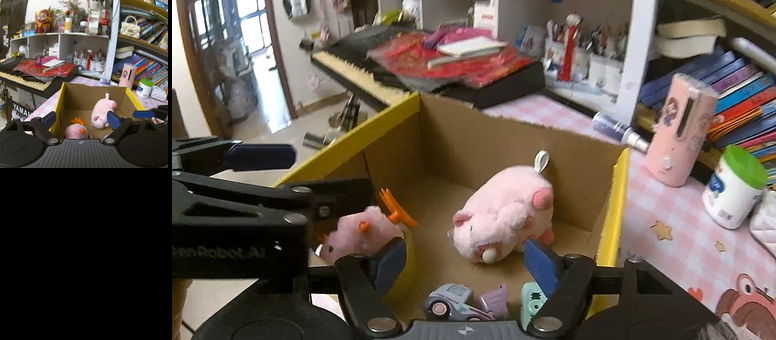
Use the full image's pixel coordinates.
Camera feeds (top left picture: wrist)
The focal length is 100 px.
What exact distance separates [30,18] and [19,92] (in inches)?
40.63

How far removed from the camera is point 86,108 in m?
0.362

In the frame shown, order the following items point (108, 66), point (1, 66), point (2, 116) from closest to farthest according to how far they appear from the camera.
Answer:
point (108, 66) → point (1, 66) → point (2, 116)

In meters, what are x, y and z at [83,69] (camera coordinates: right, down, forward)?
(-0.004, -0.120, 0.772)

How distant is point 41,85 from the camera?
1.585 ft

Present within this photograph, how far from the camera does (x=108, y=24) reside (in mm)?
578

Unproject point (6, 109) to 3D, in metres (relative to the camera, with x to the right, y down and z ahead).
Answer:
(-1.019, 0.323, 0.921)

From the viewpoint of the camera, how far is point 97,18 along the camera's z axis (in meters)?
0.451

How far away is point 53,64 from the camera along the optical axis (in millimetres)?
636

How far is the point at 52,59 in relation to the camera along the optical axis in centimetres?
70.9

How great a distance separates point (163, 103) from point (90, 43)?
781mm

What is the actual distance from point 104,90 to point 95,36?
1.414ft

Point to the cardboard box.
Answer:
[81, 93]

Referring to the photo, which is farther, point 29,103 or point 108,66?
point 29,103

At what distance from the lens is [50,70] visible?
0.555 m

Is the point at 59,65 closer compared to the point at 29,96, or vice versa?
the point at 59,65

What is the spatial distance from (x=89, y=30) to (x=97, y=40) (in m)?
0.358

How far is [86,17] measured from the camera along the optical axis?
64.9 cm
